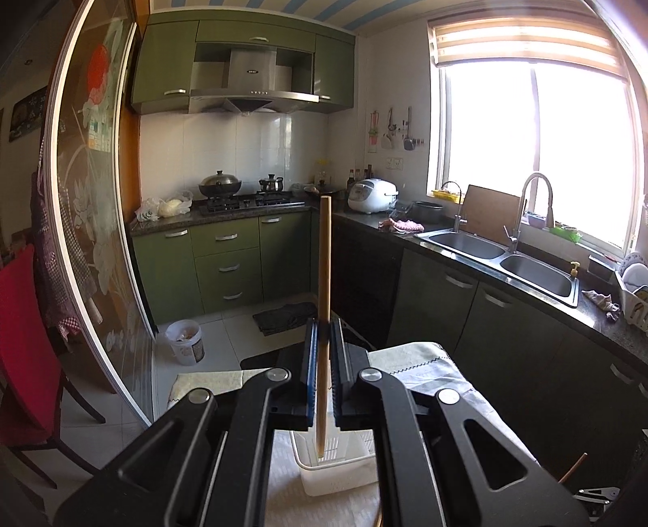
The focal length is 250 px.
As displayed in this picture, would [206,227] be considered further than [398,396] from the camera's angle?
Yes

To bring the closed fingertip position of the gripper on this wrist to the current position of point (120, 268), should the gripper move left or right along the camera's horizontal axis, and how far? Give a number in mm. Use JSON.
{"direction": "left", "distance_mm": 1082}

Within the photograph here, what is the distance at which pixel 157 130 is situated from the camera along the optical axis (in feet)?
4.727

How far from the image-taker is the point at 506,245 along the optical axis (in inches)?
40.63

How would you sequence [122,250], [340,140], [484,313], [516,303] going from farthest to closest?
1. [340,140]
2. [122,250]
3. [484,313]
4. [516,303]

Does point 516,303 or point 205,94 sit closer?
point 516,303

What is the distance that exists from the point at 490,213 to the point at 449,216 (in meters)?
0.297

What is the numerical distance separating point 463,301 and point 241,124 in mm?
2036

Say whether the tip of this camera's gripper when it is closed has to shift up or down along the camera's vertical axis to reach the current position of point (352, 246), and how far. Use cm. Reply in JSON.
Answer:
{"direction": "up", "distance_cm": 14.6}

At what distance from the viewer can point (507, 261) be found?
2.939 ft

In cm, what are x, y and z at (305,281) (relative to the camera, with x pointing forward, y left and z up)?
(202.3, 13.1, -12.8)

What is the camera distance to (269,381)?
7.7cm

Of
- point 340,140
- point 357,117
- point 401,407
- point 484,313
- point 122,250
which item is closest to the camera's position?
point 401,407

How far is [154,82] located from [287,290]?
1.889 m

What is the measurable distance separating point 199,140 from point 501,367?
7.817 ft

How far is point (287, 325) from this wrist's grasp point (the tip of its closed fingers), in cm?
168.8

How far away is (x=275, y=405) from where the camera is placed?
0.234 feet

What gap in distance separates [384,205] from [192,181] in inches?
58.58

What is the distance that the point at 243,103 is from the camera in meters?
1.492

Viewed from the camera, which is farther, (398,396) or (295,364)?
(295,364)

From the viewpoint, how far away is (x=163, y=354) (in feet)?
4.336

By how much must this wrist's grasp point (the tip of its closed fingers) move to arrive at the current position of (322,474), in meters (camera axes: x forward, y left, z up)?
(0.051, -0.001, -0.170)

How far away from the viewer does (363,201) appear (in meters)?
1.514

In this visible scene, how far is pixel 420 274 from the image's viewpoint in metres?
1.045

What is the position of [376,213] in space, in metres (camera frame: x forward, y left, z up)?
(1.558, -0.349, 0.338)

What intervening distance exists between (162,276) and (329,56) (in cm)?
212.6

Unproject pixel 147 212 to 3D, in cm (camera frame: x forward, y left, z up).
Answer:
(138.2, 120.2, 36.4)
